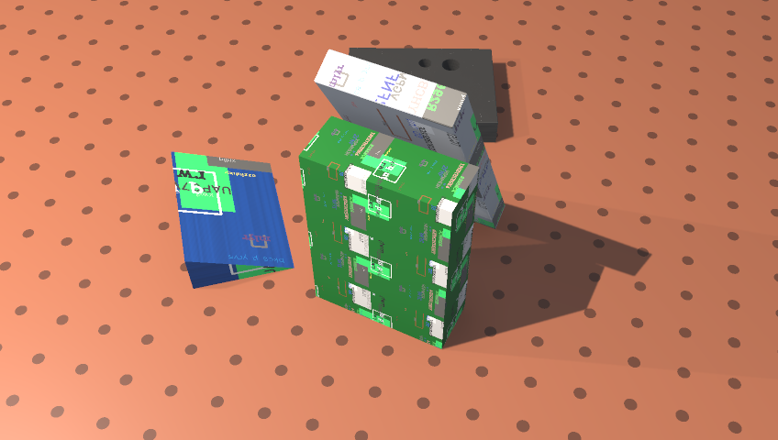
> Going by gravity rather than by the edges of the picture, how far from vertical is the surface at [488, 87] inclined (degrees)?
~90 deg
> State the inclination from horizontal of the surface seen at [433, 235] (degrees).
~90 deg
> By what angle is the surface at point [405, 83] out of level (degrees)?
~28 deg
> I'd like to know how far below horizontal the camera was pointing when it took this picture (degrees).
~49 deg
